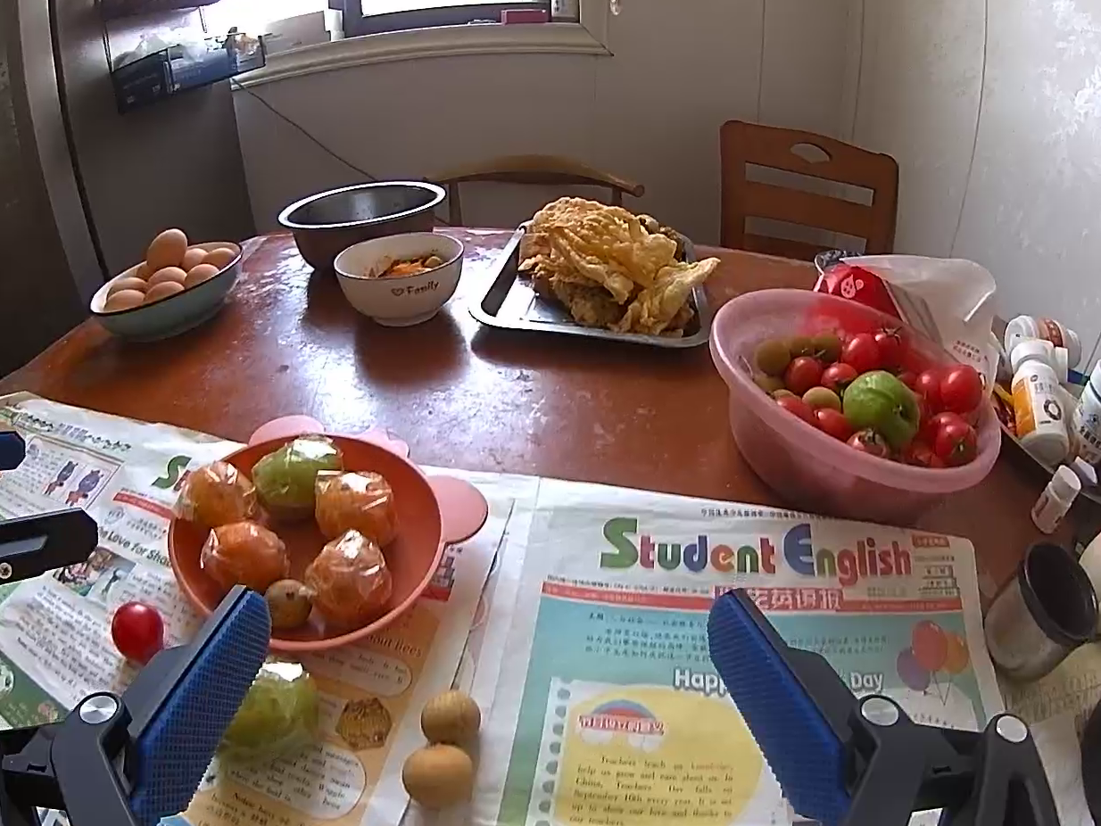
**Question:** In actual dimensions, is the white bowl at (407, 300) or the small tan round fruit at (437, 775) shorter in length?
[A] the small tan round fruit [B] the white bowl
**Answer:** [A] the small tan round fruit

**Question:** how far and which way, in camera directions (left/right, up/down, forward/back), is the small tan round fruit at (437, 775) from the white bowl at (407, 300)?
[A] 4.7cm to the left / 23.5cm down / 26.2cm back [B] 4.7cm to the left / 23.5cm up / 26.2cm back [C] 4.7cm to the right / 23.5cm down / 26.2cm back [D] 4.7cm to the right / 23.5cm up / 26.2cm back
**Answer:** [C] 4.7cm to the right / 23.5cm down / 26.2cm back

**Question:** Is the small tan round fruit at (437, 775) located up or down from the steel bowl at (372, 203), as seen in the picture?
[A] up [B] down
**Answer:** [B] down

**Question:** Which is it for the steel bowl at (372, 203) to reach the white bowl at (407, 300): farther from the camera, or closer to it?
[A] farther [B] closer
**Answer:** [B] closer

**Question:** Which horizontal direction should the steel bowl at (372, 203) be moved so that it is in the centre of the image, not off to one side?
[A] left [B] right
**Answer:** [B] right

